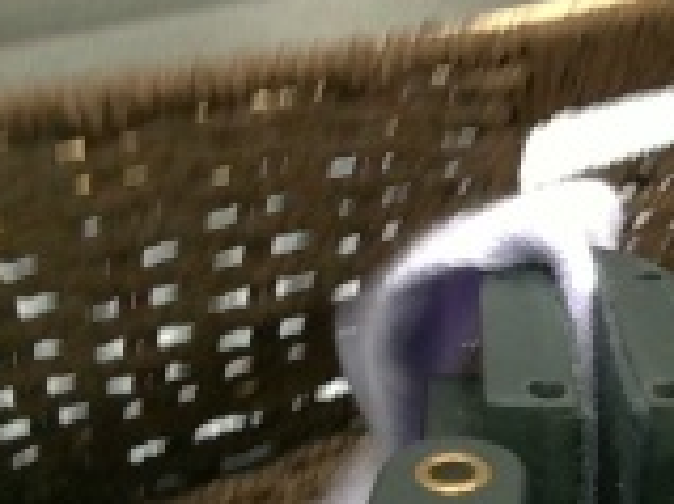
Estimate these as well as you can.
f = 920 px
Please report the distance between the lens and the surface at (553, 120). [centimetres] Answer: 21.8 cm
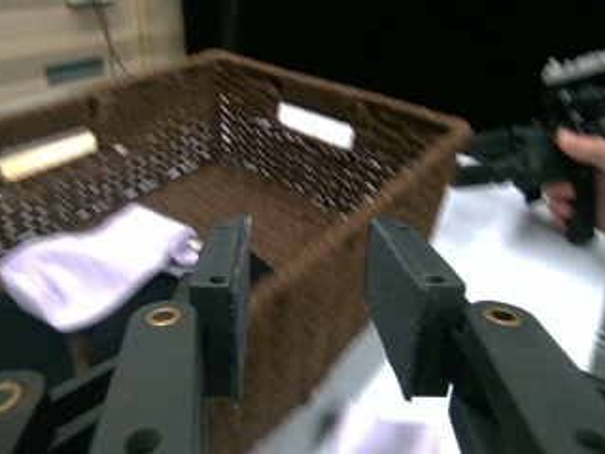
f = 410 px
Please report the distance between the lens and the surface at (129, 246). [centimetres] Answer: 25.7 cm
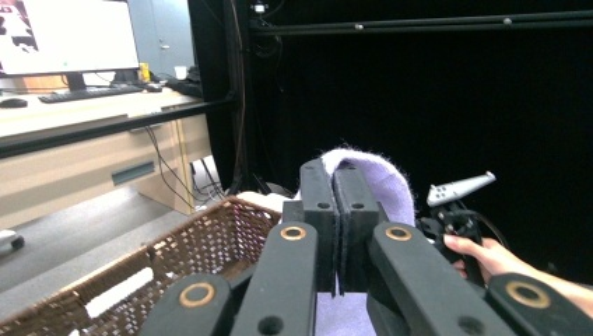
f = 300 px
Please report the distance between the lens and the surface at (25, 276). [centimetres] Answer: 140.4 cm
